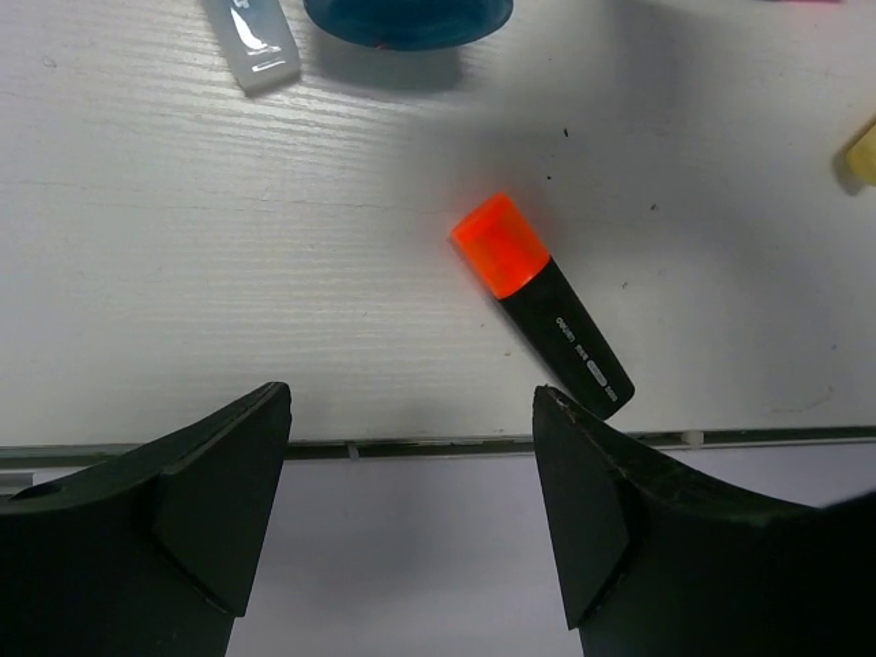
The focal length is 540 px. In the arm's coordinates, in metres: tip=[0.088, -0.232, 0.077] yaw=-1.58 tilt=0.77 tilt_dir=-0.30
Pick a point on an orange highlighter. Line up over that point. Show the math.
Orange highlighter: at (541, 304)
Spot straight below the gripper: (369, 349)
Offset right in the picture ≈ 0.066 m
Offset up in the picture ≈ 0.018 m
Picture right, in the arm's axes = (cos(yaw), sin(yaw)) = (cos(-1.58), sin(-1.58)) = (-0.009, -1.000)
Picture up, in the arm's axes = (-sin(yaw), cos(yaw)) = (1.000, -0.009)
Move = offset right × picture right + offset up × picture up = 0.066 × (-0.009, -1.000) + 0.018 × (1.000, -0.009) = (0.017, -0.066) m
Goal = tip + move = (0.088, -0.232) + (0.017, -0.066) = (0.105, -0.298) m
Length of the move = √(0.017² + (-0.066)²) = 0.068 m
Lined up already (within 0.02 m)? 0.068 ≥ 0.02, so no
